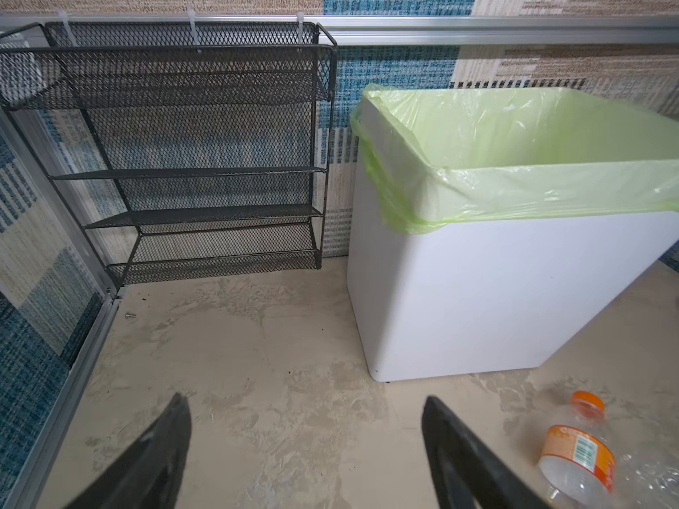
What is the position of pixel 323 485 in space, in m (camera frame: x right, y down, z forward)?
(-0.021, 0.248, 0.334)

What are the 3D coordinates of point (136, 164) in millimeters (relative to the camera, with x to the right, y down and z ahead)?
(-333, -138, 428)

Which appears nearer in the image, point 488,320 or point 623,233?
point 623,233

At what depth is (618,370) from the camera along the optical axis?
0.491m

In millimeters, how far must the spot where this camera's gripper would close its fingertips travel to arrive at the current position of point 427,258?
201

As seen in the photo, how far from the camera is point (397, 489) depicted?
1.125 ft

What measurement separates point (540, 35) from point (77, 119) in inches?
26.15

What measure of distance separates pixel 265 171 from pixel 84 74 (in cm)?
25.8

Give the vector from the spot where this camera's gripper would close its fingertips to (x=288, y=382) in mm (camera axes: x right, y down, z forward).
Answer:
(-64, 125, 318)

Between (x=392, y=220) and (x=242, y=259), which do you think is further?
(x=242, y=259)

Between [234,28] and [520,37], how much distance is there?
1.279 ft

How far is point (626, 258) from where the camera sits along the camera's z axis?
12.59 inches

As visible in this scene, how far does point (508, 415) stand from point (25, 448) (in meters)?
0.657

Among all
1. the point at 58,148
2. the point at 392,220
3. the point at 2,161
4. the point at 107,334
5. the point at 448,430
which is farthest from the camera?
the point at 107,334

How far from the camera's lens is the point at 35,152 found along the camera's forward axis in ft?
1.140

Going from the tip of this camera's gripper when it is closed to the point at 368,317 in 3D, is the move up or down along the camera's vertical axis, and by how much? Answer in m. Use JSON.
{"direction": "down", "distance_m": 0.034}

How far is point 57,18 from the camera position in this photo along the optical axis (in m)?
0.280

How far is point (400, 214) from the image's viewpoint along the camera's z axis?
260 millimetres

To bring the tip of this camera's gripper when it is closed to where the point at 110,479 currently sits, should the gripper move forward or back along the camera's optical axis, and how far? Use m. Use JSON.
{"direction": "back", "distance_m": 0.037}

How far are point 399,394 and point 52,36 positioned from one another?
0.605 meters

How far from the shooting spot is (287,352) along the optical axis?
0.445 meters

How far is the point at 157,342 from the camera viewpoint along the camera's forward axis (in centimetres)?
43.4

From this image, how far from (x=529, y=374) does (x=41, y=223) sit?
2.532ft

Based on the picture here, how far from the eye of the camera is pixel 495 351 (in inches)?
16.32

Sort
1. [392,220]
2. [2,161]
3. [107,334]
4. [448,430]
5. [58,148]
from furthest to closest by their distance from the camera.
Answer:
[107,334], [58,148], [2,161], [392,220], [448,430]

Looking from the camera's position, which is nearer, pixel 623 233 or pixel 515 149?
pixel 623 233

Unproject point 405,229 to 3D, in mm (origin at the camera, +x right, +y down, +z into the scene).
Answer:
(55, -21, 258)
